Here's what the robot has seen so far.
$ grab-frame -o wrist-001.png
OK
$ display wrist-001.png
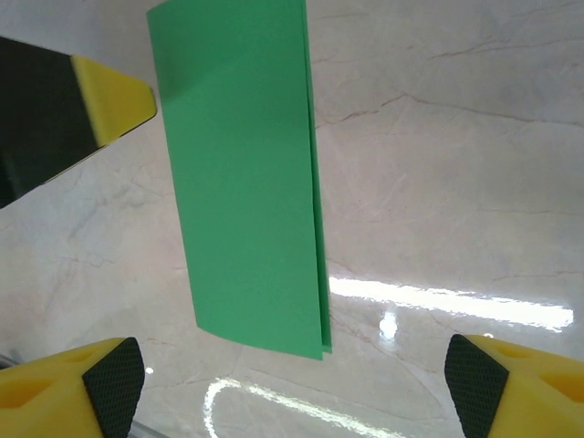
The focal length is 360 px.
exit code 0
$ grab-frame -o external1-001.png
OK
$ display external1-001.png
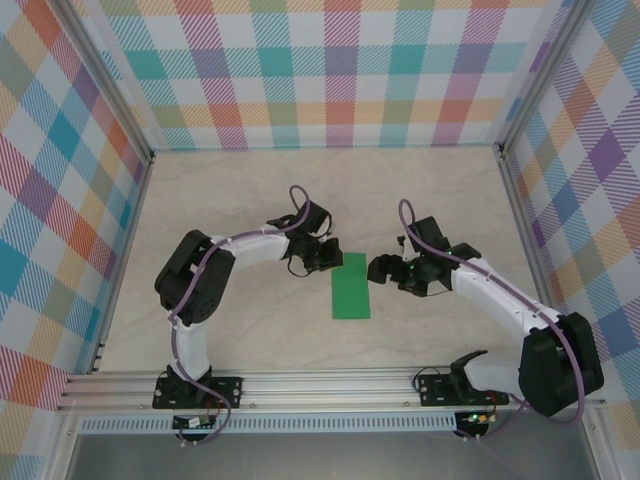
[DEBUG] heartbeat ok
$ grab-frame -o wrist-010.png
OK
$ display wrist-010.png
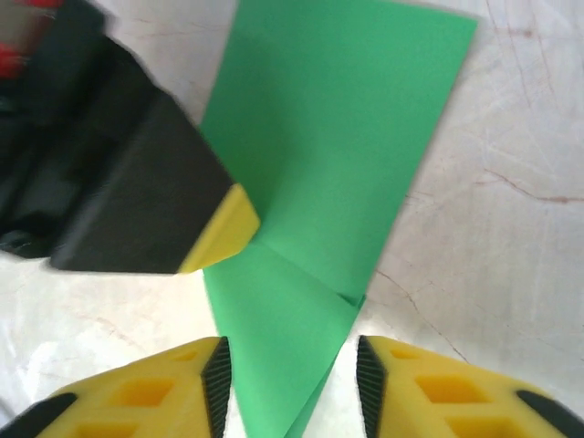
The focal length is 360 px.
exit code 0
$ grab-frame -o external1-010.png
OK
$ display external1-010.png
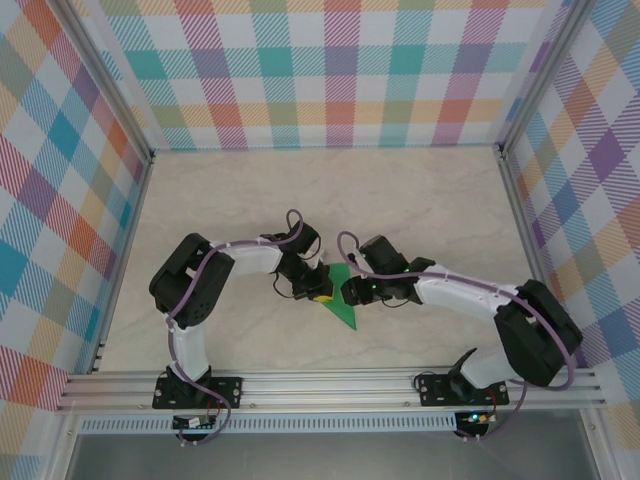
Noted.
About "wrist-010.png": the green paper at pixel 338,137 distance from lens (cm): 13.8
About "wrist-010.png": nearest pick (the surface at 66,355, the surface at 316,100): surface at 316,100
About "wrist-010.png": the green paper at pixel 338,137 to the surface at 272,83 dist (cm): 3.7
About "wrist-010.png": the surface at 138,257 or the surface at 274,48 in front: surface at 138,257
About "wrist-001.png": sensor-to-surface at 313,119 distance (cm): 16.6
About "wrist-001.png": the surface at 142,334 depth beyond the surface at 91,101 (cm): 14.1
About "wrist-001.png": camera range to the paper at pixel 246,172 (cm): 19.2
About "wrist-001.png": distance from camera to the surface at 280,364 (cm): 21.4
